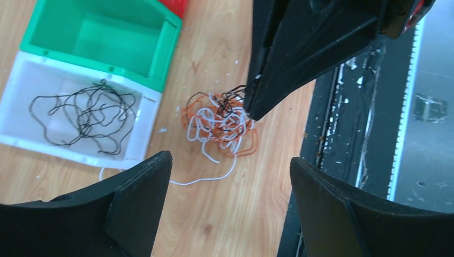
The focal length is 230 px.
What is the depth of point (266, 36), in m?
0.106
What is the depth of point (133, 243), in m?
0.094
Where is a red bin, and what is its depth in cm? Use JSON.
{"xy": [179, 10], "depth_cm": 35.7}
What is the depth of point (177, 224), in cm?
36.0
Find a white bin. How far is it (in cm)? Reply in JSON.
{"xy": [46, 77], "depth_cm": 33.4}
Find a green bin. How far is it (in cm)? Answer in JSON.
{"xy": [112, 37], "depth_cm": 38.4}
